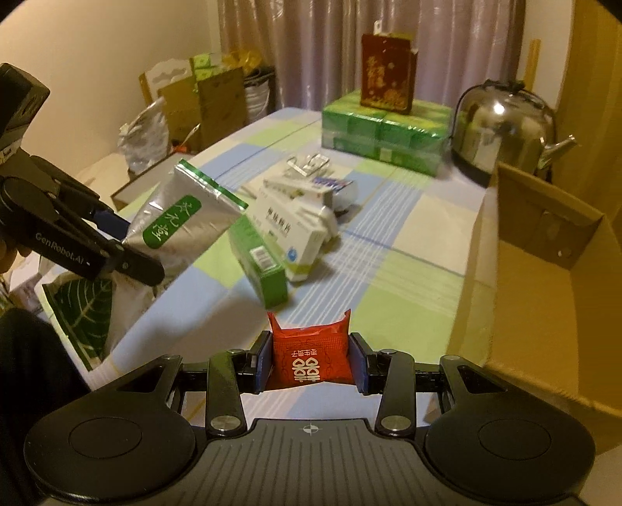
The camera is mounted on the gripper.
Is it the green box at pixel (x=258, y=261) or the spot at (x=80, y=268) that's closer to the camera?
That would be the spot at (x=80, y=268).
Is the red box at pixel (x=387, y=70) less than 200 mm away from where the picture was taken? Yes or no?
no
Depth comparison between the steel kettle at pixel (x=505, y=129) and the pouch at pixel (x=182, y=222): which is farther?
I think the steel kettle.
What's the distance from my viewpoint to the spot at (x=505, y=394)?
6.1 cm from the camera.
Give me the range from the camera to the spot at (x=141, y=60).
The spot at (x=141, y=60) sits about 119.8 cm away.
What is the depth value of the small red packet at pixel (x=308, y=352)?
13.2 cm or so.
